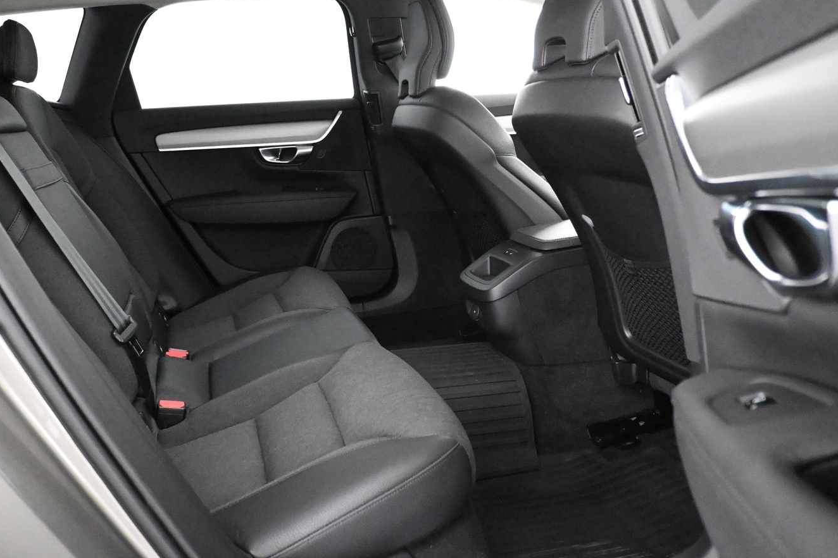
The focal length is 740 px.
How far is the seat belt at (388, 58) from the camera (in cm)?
209.2
